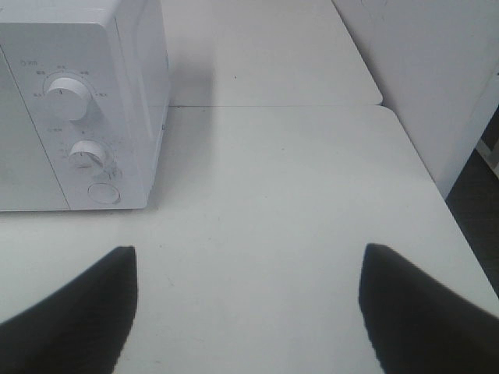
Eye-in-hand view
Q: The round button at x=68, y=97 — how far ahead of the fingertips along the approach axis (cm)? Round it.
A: 26 centimeters
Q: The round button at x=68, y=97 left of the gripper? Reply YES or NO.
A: YES
